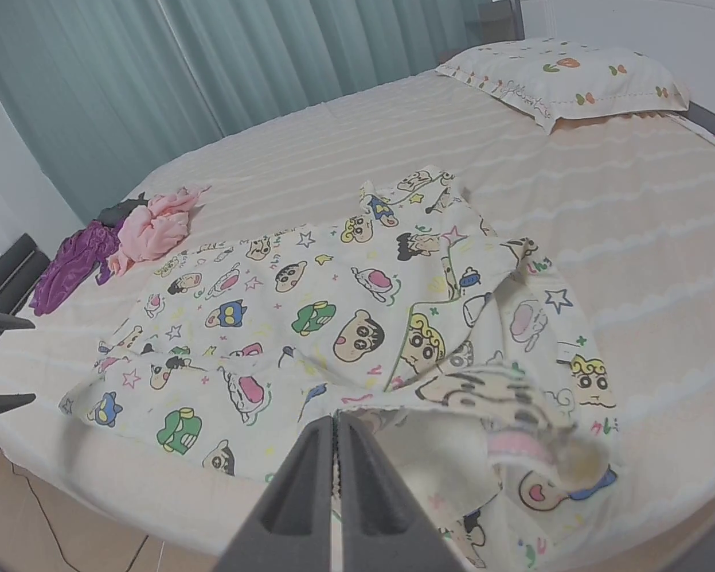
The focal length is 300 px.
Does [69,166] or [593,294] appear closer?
[593,294]

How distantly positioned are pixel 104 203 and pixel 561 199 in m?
2.71

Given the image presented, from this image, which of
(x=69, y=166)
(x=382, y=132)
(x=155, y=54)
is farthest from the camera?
(x=69, y=166)

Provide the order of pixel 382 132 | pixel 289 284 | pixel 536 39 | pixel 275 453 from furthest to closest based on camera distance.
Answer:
pixel 536 39 → pixel 382 132 → pixel 289 284 → pixel 275 453

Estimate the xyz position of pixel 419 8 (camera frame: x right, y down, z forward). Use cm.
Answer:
(35.3, -137.7, 112.3)

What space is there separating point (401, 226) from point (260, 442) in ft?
0.90

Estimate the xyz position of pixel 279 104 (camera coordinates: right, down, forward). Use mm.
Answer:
(-417, -998, 1425)

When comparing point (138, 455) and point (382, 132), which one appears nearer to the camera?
point (138, 455)

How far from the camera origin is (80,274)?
1.903 feet

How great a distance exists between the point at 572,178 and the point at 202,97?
1.79 metres

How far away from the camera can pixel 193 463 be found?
0.21 metres

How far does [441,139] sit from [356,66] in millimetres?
1168

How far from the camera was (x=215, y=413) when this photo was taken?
0.24m

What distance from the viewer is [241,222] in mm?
508

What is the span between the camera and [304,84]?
1359mm

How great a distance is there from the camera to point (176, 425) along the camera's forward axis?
234mm

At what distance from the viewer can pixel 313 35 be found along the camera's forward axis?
3.884ft

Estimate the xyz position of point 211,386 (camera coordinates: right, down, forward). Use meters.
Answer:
(-0.134, 0.096, 0.251)

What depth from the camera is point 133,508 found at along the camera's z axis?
20.2cm

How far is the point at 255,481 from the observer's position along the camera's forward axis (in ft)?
0.64

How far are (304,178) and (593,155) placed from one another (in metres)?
0.52

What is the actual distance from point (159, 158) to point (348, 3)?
1.47 m
